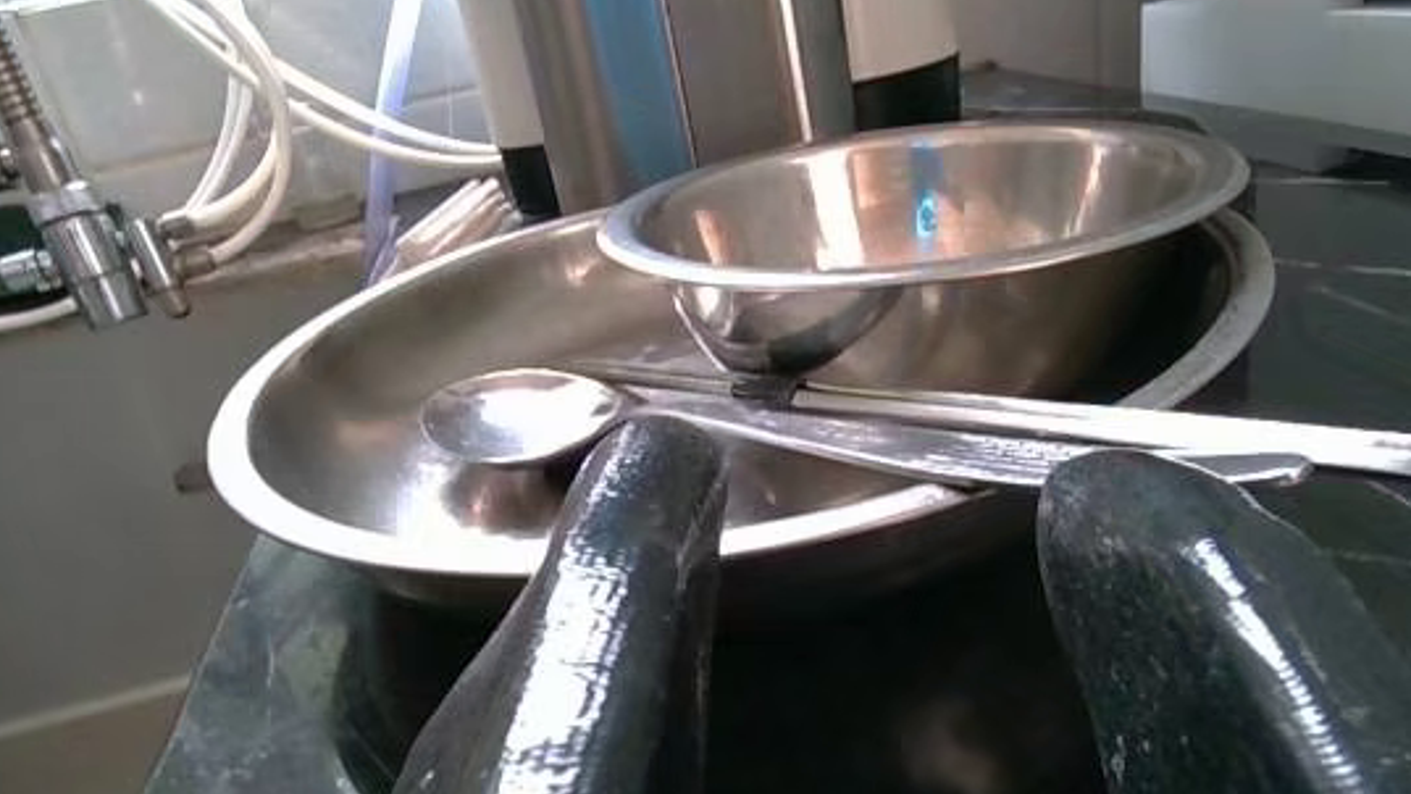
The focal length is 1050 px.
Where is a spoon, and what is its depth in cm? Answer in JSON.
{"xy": [526, 416], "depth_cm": 21.5}
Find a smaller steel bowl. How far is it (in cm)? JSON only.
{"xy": [881, 214], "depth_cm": 25.1}
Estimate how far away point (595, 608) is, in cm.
6.7
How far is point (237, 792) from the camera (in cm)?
15.3
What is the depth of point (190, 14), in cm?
43.9
